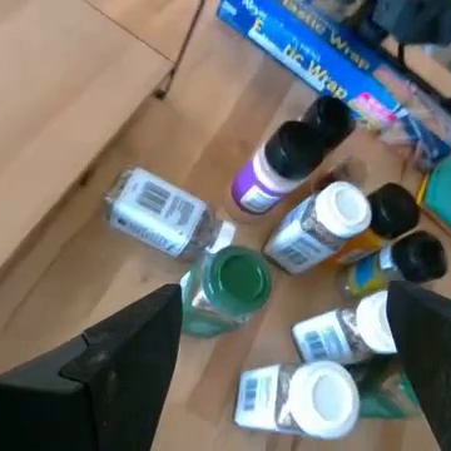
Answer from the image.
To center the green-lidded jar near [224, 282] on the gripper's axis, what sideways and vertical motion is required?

2.2 cm to the left, then 6.3 cm down.

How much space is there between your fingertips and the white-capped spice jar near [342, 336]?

22.0 cm.

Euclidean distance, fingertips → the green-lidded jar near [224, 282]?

14.8 cm.

